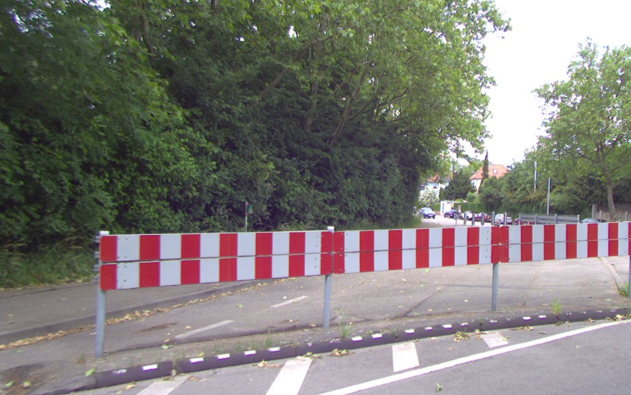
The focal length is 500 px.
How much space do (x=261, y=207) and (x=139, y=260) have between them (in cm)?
954

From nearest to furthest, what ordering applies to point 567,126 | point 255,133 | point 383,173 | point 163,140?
1. point 163,140
2. point 255,133
3. point 383,173
4. point 567,126

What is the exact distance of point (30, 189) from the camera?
28.0 ft

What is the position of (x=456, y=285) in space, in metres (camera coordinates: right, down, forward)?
(2.71, 1.61, 9.36)

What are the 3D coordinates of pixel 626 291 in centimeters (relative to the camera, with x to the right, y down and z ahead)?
(504, 147, 768)

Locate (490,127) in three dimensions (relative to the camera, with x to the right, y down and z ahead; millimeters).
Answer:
(10111, -3863, 28084)

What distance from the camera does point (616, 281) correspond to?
877 centimetres

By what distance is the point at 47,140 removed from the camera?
922 centimetres

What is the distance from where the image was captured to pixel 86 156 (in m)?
9.12

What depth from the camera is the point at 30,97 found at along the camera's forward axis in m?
9.17

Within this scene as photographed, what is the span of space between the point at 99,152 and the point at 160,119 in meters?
1.32

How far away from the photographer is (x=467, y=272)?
11.4 meters

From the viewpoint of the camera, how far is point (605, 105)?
31.8m

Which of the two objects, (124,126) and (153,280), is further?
(124,126)

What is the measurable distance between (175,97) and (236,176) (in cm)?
254

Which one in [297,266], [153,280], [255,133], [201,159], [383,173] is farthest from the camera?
[383,173]

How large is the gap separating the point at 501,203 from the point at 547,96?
43.5m

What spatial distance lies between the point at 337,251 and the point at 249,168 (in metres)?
8.00

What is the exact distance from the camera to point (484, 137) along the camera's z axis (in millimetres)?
27818

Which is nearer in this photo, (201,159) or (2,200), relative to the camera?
(2,200)

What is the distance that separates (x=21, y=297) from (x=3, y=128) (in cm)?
385

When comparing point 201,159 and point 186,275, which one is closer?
point 186,275

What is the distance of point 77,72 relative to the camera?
8887 mm
